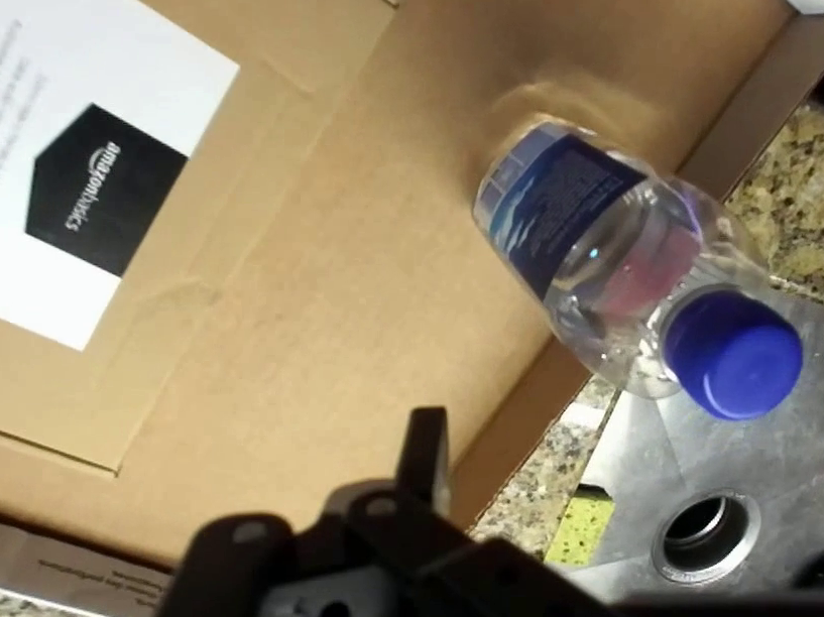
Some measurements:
Operator: How far should the jaws open to grab the bottle at (x=633, y=258)?
Robot: 0.067 meters
Operator: What's the distance to the bottle at (x=633, y=258) from the camera position?
Robot: 0.223 meters
Operator: Which one is more distant from the lens: the white label at (x=41, y=102) or the brown cardboard package at (x=320, y=311)?
Robot: the brown cardboard package
